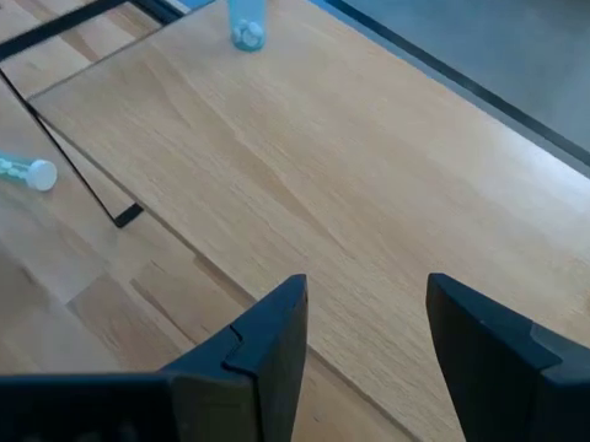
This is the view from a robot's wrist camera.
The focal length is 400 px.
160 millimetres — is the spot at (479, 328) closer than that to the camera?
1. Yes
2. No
1.
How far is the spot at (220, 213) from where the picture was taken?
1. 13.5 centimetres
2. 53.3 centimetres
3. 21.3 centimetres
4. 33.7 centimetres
3.
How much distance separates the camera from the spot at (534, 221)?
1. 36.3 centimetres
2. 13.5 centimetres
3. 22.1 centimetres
3.
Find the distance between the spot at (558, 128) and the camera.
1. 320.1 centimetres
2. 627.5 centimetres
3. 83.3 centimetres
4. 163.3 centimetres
4.
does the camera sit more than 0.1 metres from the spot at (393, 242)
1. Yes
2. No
1.
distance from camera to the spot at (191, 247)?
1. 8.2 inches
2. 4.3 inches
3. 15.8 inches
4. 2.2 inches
1.
